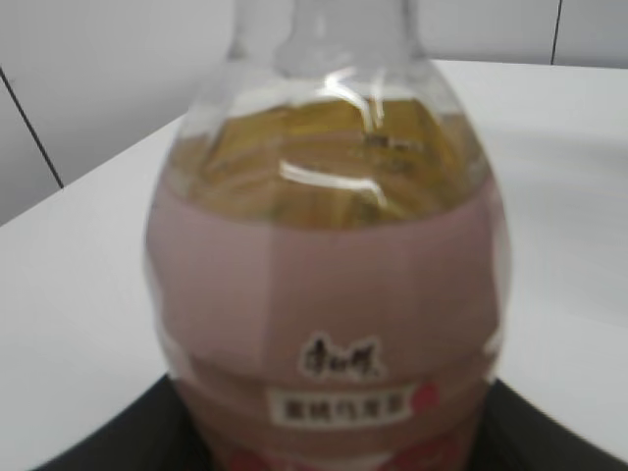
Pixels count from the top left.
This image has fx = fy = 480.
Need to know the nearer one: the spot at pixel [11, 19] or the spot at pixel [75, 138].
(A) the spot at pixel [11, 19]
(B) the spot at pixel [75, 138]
(A)

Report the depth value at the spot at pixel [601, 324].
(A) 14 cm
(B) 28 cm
(B)

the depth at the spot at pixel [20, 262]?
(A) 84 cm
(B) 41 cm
(B)

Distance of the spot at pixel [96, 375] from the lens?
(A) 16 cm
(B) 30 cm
(B)

